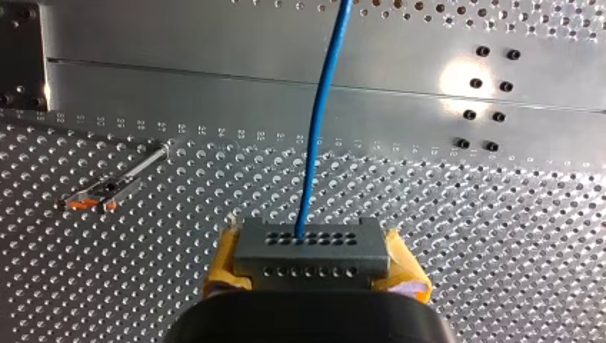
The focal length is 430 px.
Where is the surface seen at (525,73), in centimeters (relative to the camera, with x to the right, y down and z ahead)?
(21.4, -10.7, 42.1)

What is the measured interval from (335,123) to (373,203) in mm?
96

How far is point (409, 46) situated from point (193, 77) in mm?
210

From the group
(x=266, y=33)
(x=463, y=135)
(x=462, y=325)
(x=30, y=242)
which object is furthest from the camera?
(x=462, y=325)

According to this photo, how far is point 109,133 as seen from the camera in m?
0.435

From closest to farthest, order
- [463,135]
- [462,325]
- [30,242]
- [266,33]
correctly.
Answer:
[266,33] → [463,135] → [30,242] → [462,325]

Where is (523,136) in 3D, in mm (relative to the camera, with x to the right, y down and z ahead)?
(223, -48, 439)

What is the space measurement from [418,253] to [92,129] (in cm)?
36.7

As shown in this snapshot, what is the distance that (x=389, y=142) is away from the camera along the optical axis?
44.0 centimetres

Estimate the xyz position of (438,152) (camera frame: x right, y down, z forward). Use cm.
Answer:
(13.7, -3.2, 44.4)

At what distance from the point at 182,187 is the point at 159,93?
0.099m

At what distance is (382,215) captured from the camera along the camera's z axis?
46.5 cm

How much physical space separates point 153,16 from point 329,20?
0.538ft

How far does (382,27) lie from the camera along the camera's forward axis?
1.334ft

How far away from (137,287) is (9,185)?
0.562 feet

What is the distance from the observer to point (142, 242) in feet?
1.551

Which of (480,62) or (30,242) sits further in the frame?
(30,242)

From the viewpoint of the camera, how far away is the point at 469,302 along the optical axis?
501 millimetres

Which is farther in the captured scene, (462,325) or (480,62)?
(462,325)

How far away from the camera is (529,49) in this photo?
1.357 ft

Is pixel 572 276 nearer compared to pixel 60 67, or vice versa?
pixel 60 67

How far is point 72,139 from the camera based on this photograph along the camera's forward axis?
437 mm

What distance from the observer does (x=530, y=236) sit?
1.561ft
